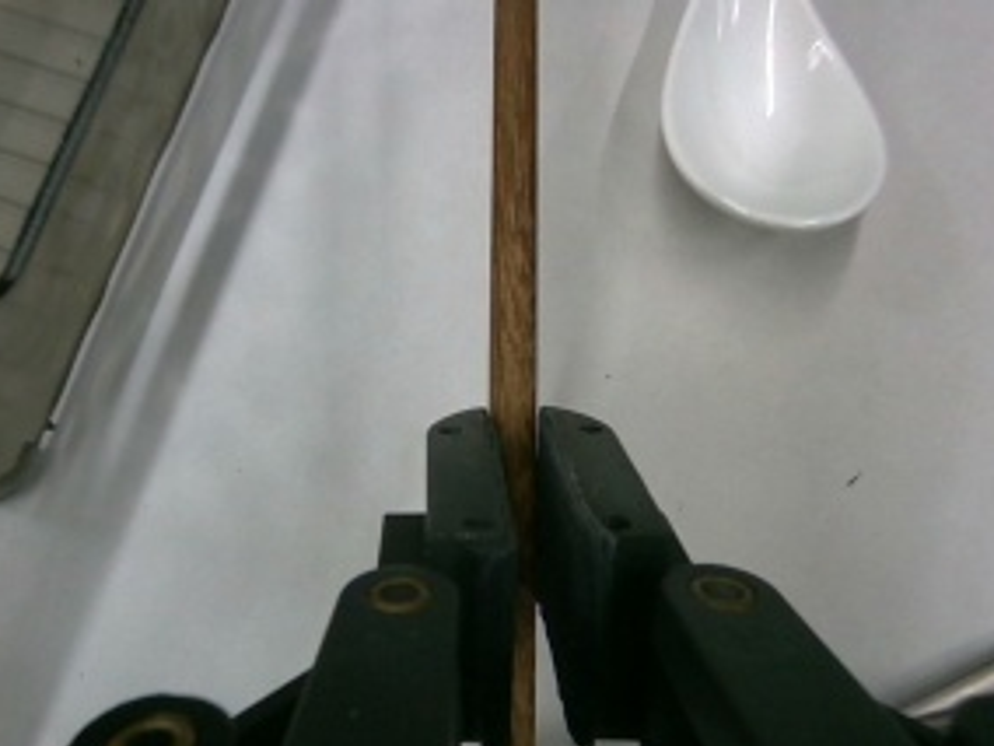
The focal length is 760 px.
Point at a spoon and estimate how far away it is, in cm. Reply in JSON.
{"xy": [775, 134], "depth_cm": 15.3}
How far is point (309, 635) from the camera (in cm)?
14.9
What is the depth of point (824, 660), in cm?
6.0
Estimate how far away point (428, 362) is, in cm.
15.6
